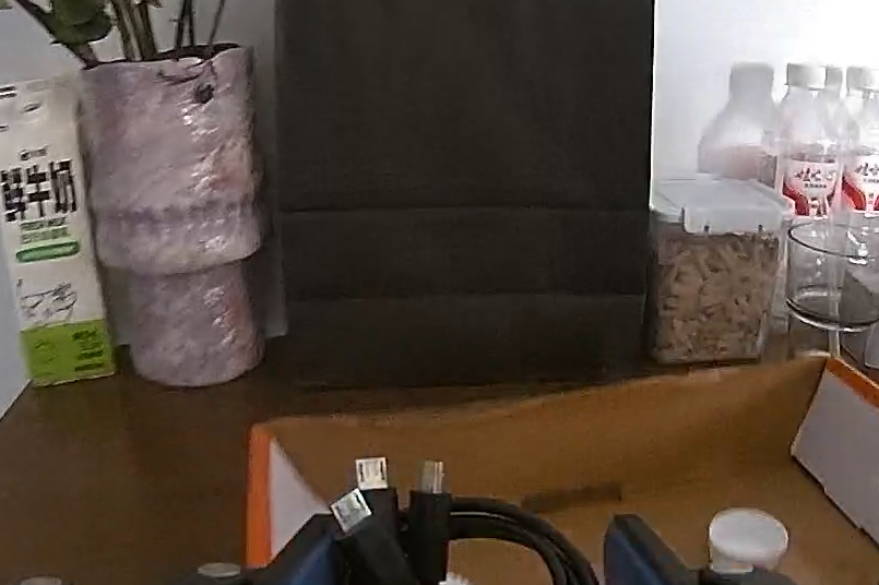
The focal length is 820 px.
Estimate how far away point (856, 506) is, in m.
0.413
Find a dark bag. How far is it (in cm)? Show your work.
Position in the image: (464, 68)
Opposite edges: (278, 86), (651, 89)
Apparent size = √((651 − 278)² + (89 − 86)²) = 373 px
True size ≈ 24.6 cm
Depth = focal length × true size ÷ apparent size = 820 × 24.6 ÷ 373 = 54.1 cm
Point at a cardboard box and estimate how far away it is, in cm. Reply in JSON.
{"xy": [877, 497], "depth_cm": 39.9}
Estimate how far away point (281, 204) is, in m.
0.539
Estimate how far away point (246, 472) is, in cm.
48.0
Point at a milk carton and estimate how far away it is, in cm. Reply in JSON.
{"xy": [34, 136], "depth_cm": 51.6}
